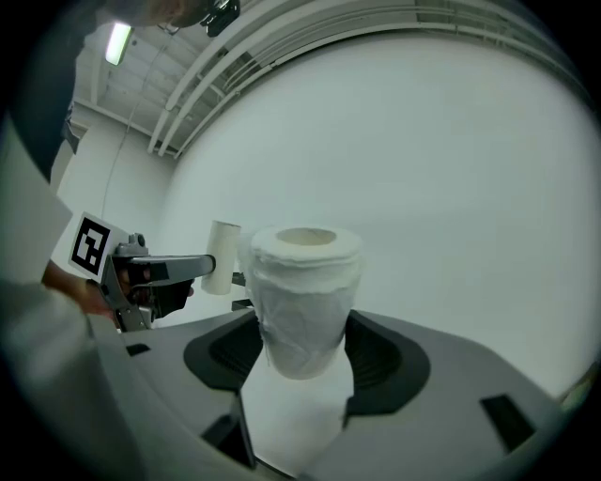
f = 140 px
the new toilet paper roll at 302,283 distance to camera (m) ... 0.071
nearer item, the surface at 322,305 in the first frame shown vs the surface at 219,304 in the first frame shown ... surface at 322,305 in the first frame shown
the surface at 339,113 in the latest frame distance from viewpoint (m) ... 0.350
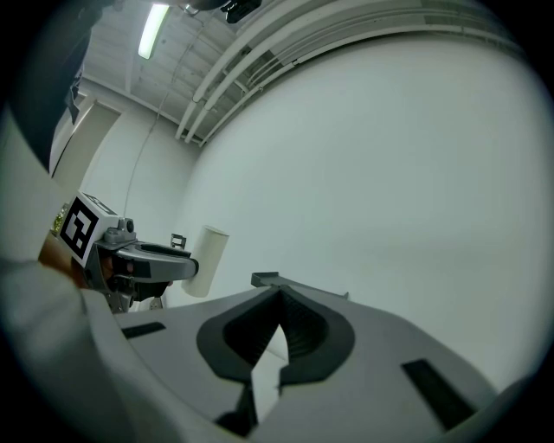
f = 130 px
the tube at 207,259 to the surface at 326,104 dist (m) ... 0.619
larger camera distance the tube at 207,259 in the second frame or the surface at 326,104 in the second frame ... surface at 326,104 in the second frame
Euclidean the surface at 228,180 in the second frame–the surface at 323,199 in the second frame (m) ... 0.561
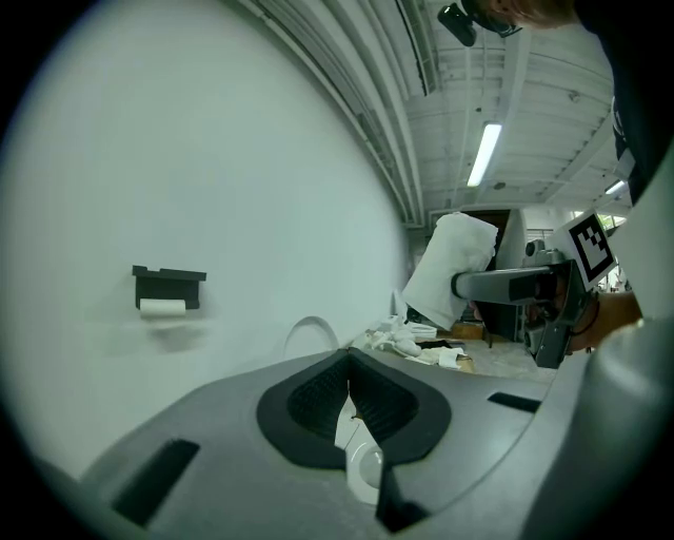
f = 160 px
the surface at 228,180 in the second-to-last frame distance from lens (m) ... 0.675
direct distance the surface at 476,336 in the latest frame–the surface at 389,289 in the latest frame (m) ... 2.246
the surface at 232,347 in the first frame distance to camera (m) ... 0.067
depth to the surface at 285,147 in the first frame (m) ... 0.424
